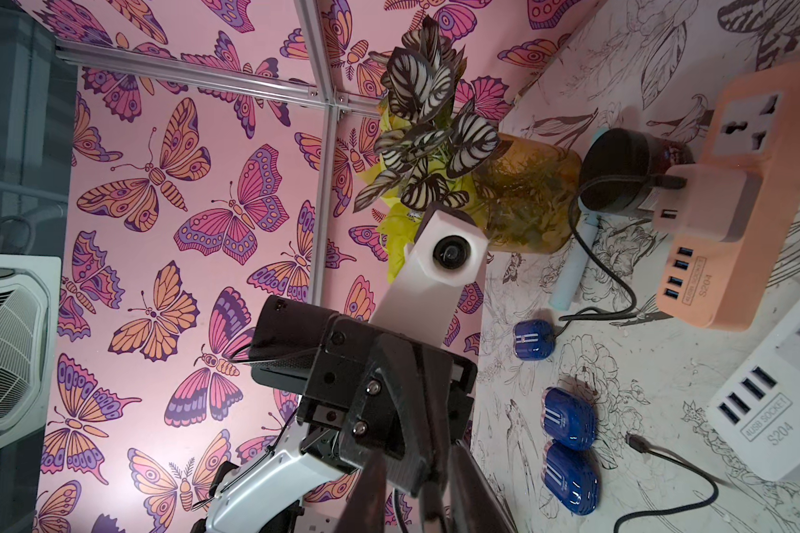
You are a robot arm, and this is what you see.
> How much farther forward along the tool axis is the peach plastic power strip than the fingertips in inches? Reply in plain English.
For the fingertips to be even with the peach plastic power strip, the arm must advance 5.5 in.
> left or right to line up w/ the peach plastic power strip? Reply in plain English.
Aligning the TCP with the peach plastic power strip requires a shift to the right.
